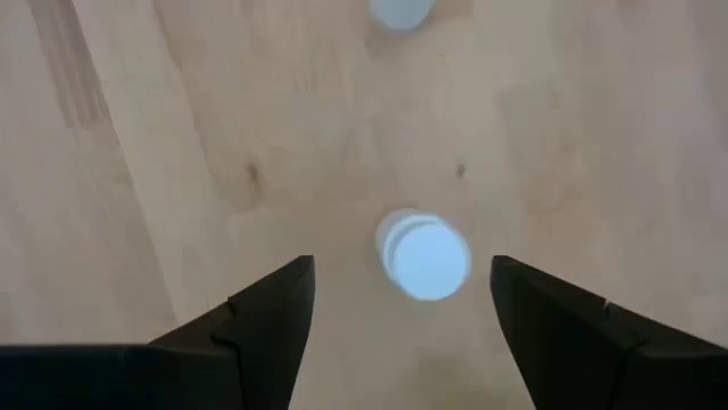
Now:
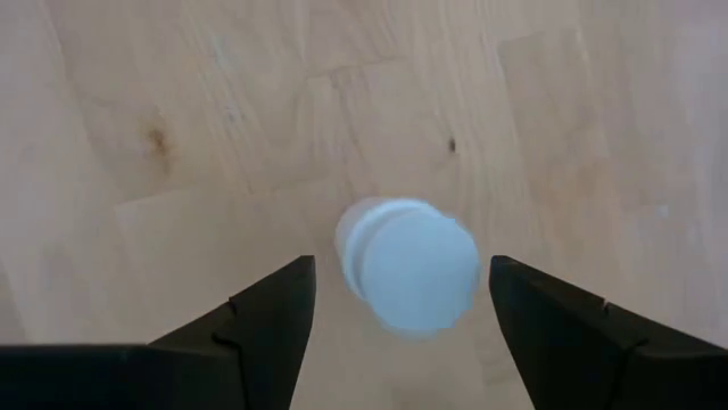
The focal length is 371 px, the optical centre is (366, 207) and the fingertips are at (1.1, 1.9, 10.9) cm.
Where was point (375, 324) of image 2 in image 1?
[404, 306]
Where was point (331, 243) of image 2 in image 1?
[372, 244]
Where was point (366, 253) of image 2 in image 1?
[396, 253]
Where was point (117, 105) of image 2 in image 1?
[227, 149]
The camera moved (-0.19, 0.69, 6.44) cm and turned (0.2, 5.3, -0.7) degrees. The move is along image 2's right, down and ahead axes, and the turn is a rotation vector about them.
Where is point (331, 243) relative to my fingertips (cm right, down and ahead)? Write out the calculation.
Same point in image 1: (372, 244)
Lens distortion: small
Corrected for the turn = (372, 244) rotated by (-0.2, -5.3, 0.7) degrees = (337, 245)
Parallax in x = 337 − 331 = 6 px, too small to triangulate
Depth ≈ 16.6 cm
Right of the camera = (x − centre x) × depth ÷ focal length = (331 − 366) × 16.6 ÷ 371 = -1.6 cm
Down from the camera = (y − centre y) × depth ÷ focal length = (243 − 207) × 16.6 ÷ 371 = 1.6 cm
Offset = (right, down, depth) − fingertips = (-1.6, 1.6, 16.6) − (1.1, 1.9, 10.9) = (-2.7, -0.3, 5.7) cm
Between the fingers? no
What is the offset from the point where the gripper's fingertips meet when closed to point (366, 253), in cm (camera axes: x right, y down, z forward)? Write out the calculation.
Same point in image 1: (396, 253)
Lens distortion: small
Corrected for the turn = (396, 253) rotated by (-0.2, -5.3, 0.7) degrees = (361, 254)
Parallax in x = 361 − 366 = -5 px, too small to triangulate
Depth ≈ 9.9 cm
Right of the camera = (x − centre x) × depth ÷ focal length = (366 − 366) × 9.9 ÷ 371 = 0.0 cm
Down from the camera = (y − centre y) × depth ÷ focal length = (253 − 207) × 9.9 ÷ 371 = 1.2 cm
Offset = (right, down, depth) − fingertips = (0.0, 1.2, 9.9) − (1.1, 1.9, 10.9) = (-1.1, -0.7, -1.0) cm
Between the fingers? yes
